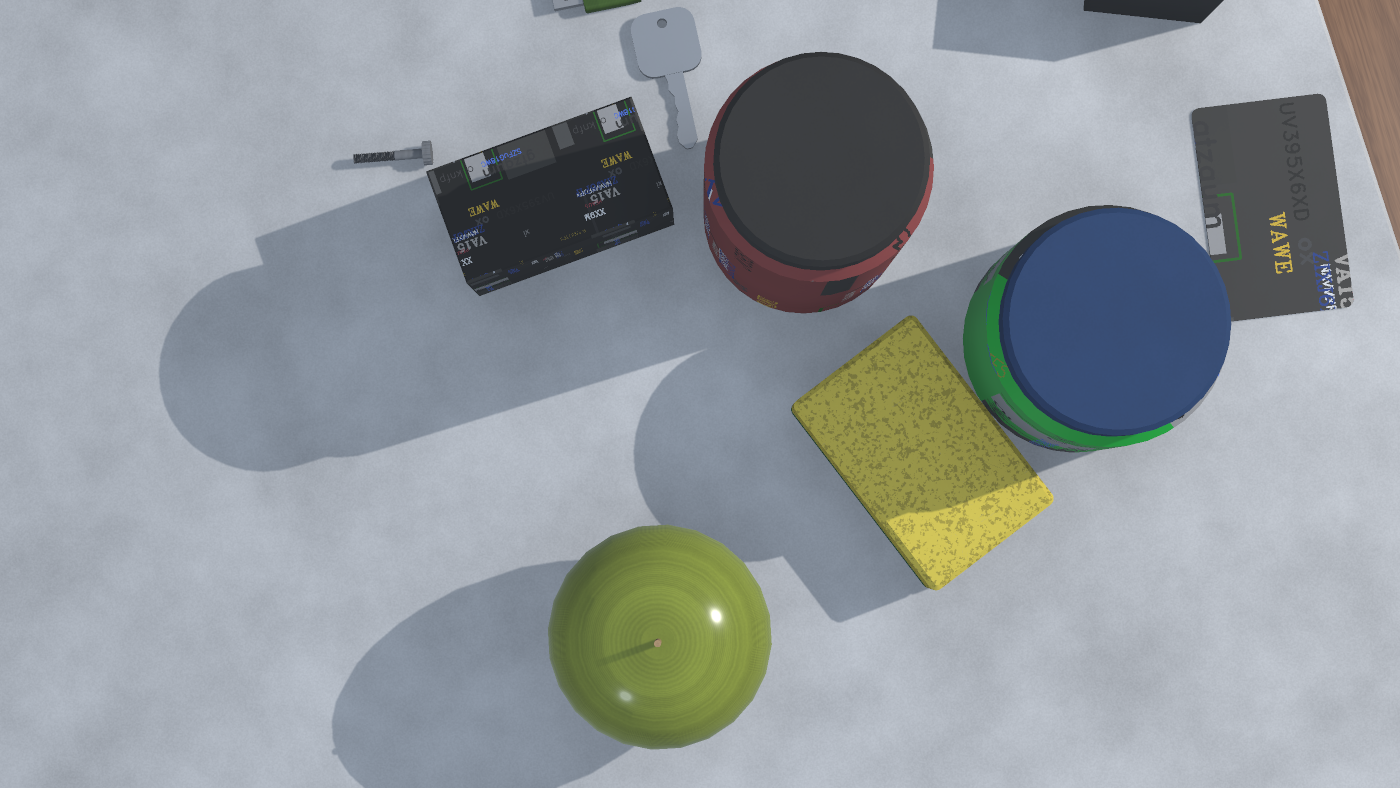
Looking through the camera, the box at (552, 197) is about 84.0 cm away.
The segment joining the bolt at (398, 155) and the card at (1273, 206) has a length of 34.7 cm.
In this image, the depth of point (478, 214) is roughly 84.0 cm.
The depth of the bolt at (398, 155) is 88.5 cm.
